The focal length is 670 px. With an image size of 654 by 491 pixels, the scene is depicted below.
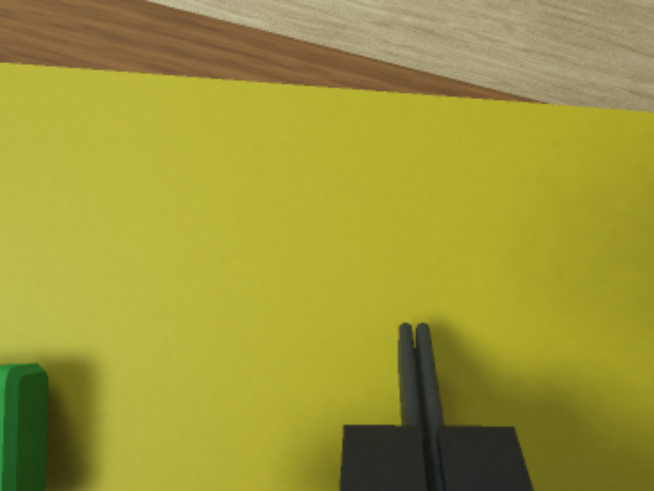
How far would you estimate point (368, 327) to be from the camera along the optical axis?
0.163 metres

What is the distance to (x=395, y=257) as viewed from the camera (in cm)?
16.6

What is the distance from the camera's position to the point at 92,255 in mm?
163

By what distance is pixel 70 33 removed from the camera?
16.9 cm

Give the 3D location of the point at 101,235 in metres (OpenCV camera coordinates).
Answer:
(-0.054, -0.002, 0.163)

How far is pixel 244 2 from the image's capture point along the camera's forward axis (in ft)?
3.581

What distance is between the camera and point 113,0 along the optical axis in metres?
0.171

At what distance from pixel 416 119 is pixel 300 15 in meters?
0.987

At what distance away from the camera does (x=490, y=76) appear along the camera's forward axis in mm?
1095

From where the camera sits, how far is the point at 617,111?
0.172 metres

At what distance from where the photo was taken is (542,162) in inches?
6.69

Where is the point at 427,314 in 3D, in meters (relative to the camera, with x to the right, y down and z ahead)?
(0.025, 0.017, 0.164)

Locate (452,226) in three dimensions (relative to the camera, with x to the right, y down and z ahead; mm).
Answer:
(32, -5, 167)

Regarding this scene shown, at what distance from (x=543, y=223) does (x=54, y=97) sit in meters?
0.125
